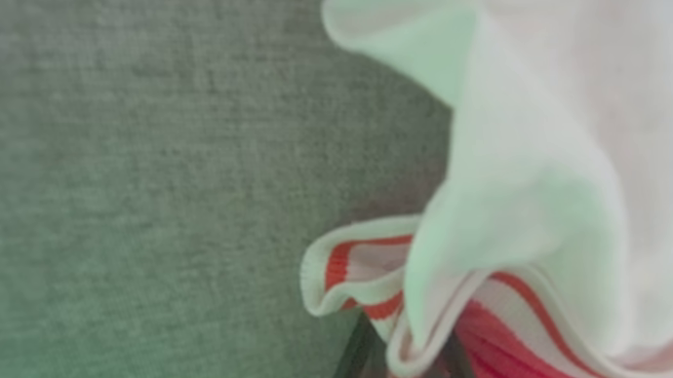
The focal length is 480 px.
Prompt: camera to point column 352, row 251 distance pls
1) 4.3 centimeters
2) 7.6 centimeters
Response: 2

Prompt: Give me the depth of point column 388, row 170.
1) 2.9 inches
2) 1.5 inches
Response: 1

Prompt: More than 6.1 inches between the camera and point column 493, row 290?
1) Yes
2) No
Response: 2

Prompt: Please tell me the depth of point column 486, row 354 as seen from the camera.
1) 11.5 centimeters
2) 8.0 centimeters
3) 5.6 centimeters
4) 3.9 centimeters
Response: 2

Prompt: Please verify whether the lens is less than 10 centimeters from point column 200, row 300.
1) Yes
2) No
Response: 1

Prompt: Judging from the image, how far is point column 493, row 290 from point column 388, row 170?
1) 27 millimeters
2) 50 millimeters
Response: 1

